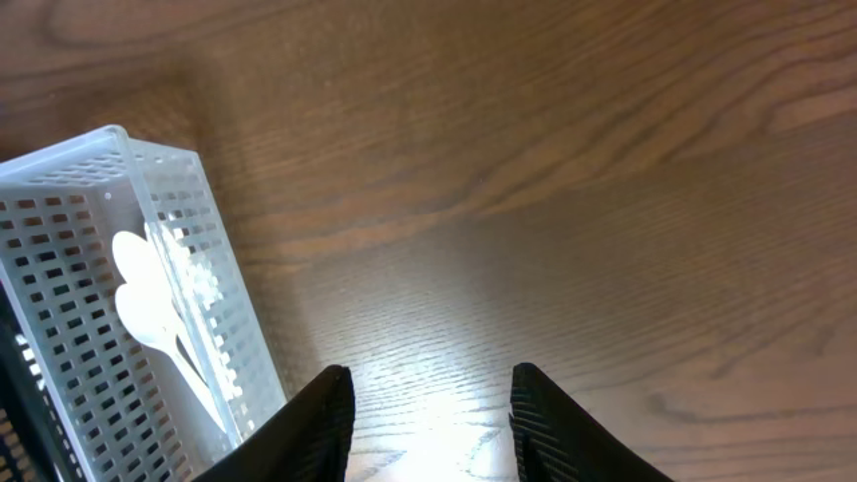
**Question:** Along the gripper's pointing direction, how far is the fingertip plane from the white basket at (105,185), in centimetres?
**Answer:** The white basket at (105,185) is 26.9 centimetres ahead.

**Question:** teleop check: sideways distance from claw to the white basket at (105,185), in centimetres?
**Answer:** Something like 26.6 centimetres left.

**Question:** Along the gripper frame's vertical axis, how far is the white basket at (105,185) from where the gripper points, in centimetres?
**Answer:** It's 3.6 centimetres down.

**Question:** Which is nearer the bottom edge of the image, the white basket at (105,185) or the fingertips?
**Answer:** The fingertips are closer to the bottom edge than the white basket at (105,185).

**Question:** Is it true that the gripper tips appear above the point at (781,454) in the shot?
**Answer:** Yes.

